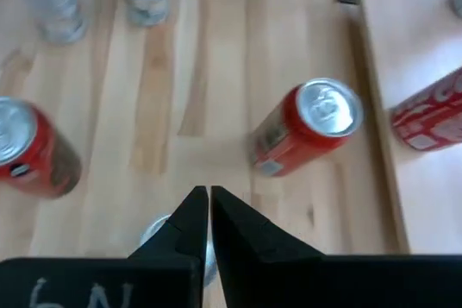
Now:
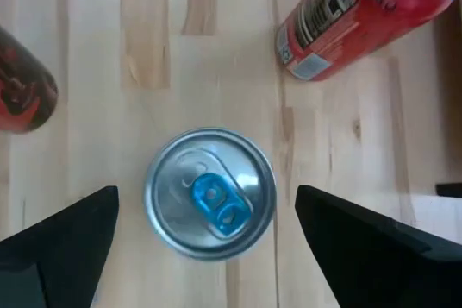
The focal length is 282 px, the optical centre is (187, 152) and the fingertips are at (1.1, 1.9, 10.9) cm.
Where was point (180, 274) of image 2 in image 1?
out of view
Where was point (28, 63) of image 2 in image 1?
[69, 153]
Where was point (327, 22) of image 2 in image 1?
[275, 141]
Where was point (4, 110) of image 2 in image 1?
[48, 184]
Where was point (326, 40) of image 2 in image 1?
[276, 152]
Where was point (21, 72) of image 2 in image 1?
[64, 160]
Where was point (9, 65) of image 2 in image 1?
[59, 156]
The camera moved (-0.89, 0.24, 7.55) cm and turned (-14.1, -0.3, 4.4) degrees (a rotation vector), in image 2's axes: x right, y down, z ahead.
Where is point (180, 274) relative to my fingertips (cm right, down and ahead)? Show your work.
In image 1: out of view, so can't triangulate
Depth by eye ≈ 23.5 cm
Right of the camera = (x − centre x) × depth / focal length = (180 − 187) × 23.5 / 282 = -0.6 cm
Down from the camera = (y − centre y) × depth / focal length = (274 − 152) × 23.5 / 282 = 10.2 cm
From the fingertips = (right, down, depth) − fingertips = (-0.6, 10.2, 23.5) − (1.1, 1.9, 10.9) = (-1.7, 8.3, 12.6) cm
Is that point where the fingertips would close? no
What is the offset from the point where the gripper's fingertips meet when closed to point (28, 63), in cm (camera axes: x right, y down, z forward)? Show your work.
In image 1: (69, 153)
Lens distortion: small
Without the rotation = (69, 153) rotated by (14.1, 0.3, -4.4) degrees = (65, 92)
Disparity in x = 65 − 28 = 37 px
Pixels from centre = 65 − 187 = -122 px
Depth = (focal length × move right − pixels from centre × move ahead) / disparity = (282 × (-0.89) − (-122) × 7.55) / 37 = (-250.98 − (-921.1)) / 37 = 670.12 / 37 = 18.1 cm
Right of the camera = (x − centre x) × depth / focal length = (28 − 187) × 18.1 / 282 = -10.2 cm
Down from the camera = (y − centre y) × depth / focal length = (63 − 152) × 18.1 / 282 = -5.7 cm
From the fingertips = (right, down, depth) − fingertips = (-10.2, -5.7, 18.1) − (1.1, 1.9, 10.9) = (-11.3, -7.6, 7.2) cm
Is that point where the fingertips would close? no
